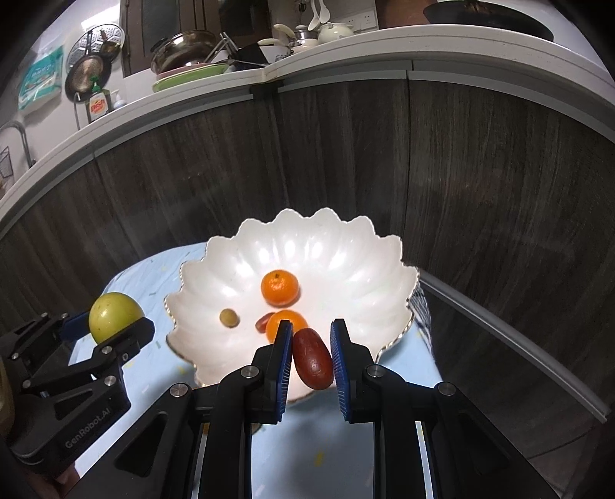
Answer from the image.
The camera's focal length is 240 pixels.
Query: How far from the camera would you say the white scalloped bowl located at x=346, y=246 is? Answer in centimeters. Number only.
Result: 33.1
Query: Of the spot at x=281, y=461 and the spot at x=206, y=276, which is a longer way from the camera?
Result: spot at x=206, y=276
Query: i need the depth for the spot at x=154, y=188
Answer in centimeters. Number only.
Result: 42.9
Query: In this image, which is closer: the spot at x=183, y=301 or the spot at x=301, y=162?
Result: spot at x=183, y=301
